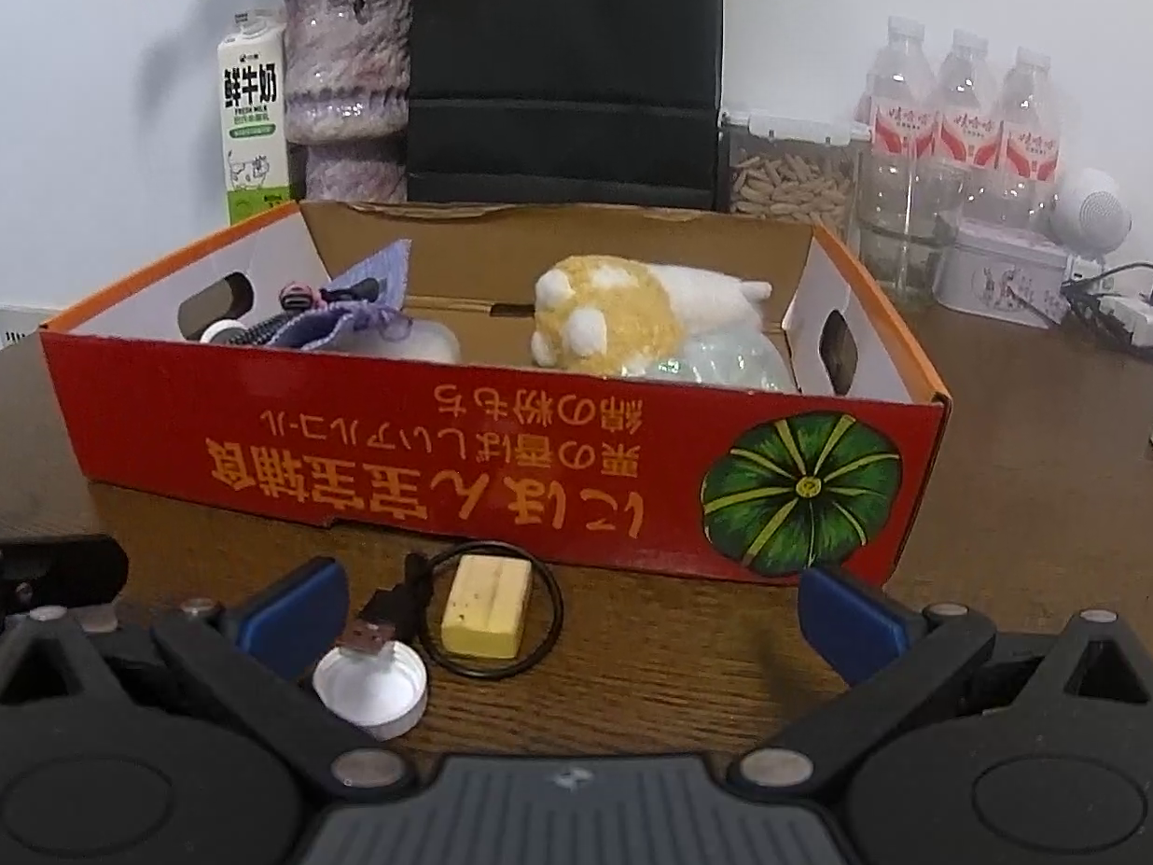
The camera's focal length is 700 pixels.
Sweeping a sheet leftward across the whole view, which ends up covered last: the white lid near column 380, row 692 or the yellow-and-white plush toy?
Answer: the white lid
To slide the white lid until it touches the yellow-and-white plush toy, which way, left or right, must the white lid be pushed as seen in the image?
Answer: right
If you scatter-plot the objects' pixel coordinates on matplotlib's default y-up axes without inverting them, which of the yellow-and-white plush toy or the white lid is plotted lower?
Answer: the yellow-and-white plush toy
